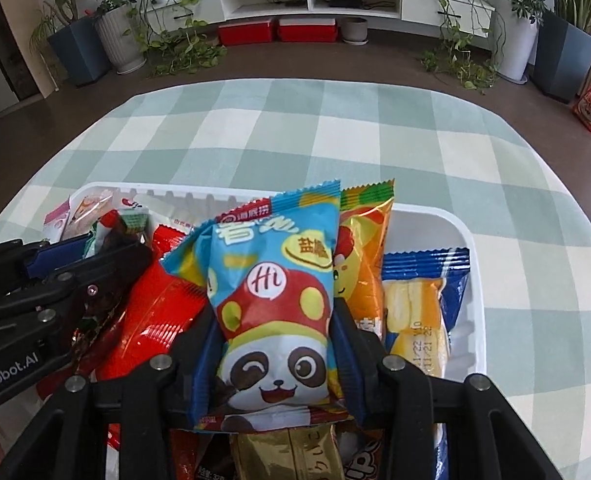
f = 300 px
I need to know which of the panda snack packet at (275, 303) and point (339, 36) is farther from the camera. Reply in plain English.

Measured from the camera, the farther of the panda snack packet at (275, 303) and point (339, 36) is point (339, 36).

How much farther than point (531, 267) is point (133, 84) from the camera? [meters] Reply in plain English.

The depth of point (133, 84) minus the depth of point (531, 267) comes out to 1.336 meters.

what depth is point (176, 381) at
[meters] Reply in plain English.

Point (176, 381) lies at roughly 0.069 meters from the camera.

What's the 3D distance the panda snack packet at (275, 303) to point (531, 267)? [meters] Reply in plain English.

Measured in 3D, the distance from the panda snack packet at (275, 303) to point (531, 267) is 0.184 meters.

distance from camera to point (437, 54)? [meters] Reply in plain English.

From the viewpoint of this photo, point (437, 54) is 1.351 meters away.

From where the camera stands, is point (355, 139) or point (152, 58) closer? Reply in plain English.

For point (355, 139) versus point (152, 58), closer to the camera is point (355, 139).

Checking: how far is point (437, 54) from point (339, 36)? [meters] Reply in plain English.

A straight line from point (437, 54) to point (339, 36) would be 0.616 meters long.

